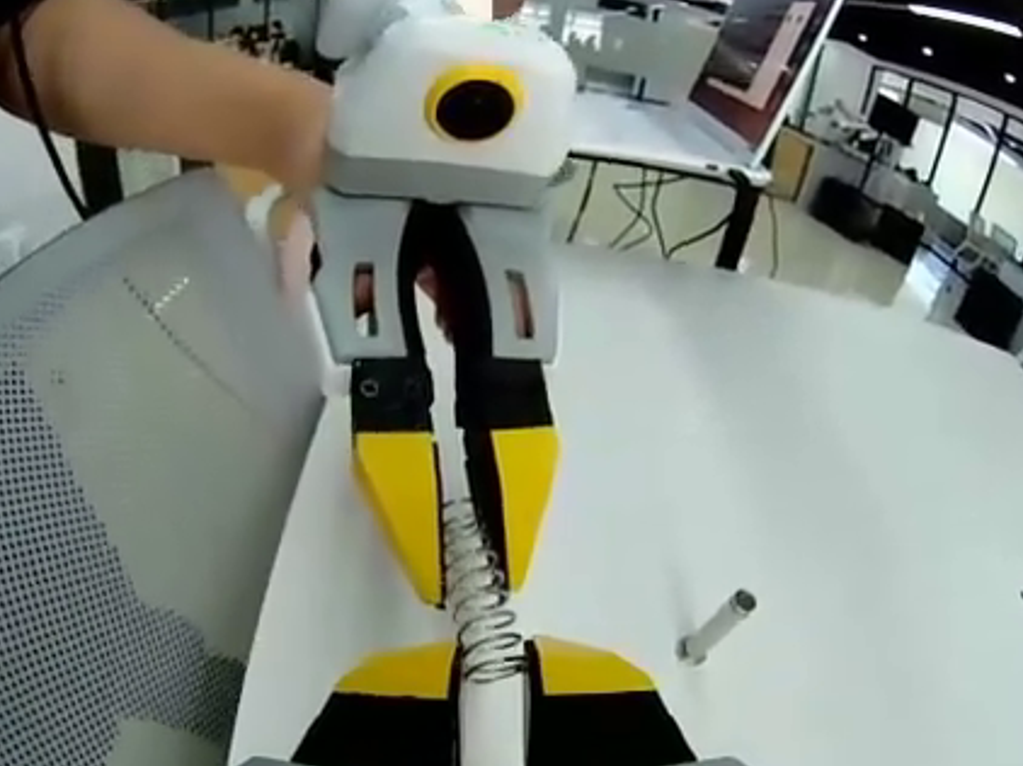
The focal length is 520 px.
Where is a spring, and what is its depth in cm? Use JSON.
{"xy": [490, 646], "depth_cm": 12.3}
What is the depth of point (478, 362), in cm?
15.5
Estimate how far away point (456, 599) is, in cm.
12.9
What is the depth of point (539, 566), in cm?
25.6
